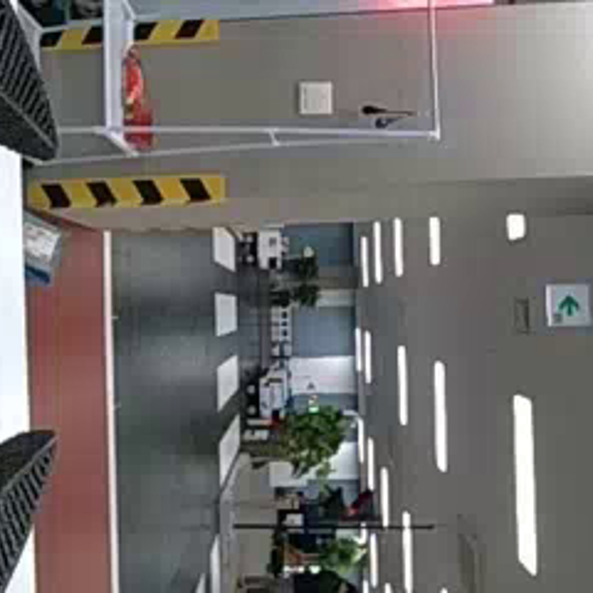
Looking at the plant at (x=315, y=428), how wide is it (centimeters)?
92cm
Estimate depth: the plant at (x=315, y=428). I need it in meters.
8.41m
